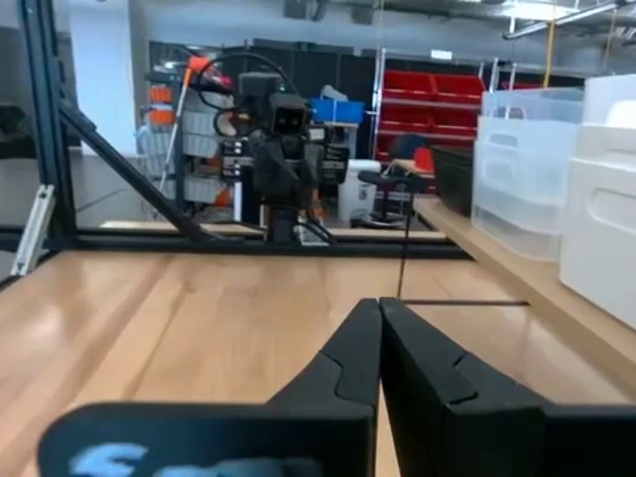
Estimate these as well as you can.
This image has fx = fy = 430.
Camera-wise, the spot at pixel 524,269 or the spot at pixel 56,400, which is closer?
The spot at pixel 524,269 is nearer.
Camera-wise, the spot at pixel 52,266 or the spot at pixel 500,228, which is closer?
The spot at pixel 500,228 is nearer.
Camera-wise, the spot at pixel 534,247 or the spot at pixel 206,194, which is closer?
The spot at pixel 534,247 is nearer.
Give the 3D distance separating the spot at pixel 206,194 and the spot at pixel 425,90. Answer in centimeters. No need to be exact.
It's about 232 cm.
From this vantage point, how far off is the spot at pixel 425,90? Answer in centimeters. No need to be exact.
393 cm or so.
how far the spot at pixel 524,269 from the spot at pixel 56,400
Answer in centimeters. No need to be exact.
Close to 39 cm.
